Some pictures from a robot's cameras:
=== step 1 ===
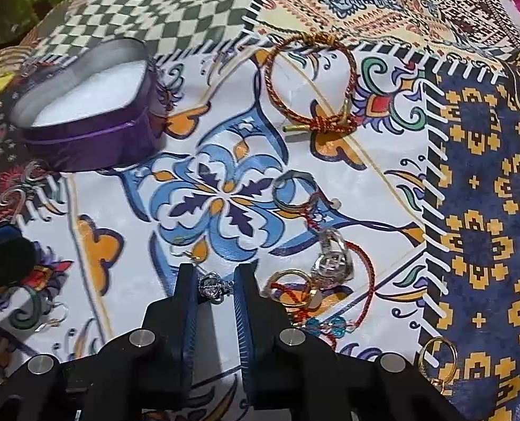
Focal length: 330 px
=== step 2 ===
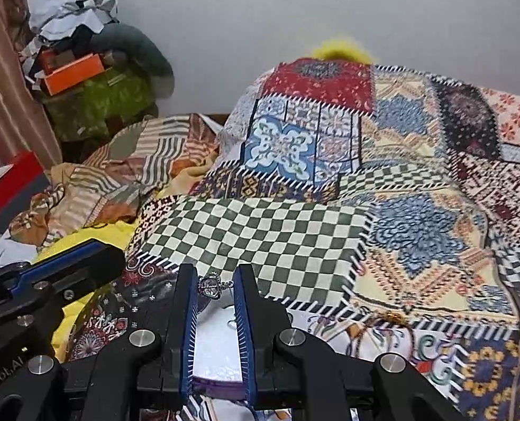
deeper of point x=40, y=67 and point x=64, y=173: Point x=40, y=67
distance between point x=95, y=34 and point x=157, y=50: 0.327 m
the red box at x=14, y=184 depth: 0.900 m
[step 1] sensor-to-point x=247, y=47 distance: 0.178 m
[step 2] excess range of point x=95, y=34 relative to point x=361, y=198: 0.779 m
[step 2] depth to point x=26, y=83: 1.314 m
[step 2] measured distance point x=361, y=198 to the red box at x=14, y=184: 1.097 m
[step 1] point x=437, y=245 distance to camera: 0.133 m
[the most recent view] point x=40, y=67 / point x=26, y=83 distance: 0.142 m
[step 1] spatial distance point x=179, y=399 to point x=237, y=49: 0.183 m
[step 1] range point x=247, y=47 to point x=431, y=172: 0.125 m
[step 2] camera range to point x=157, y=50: 1.421 m
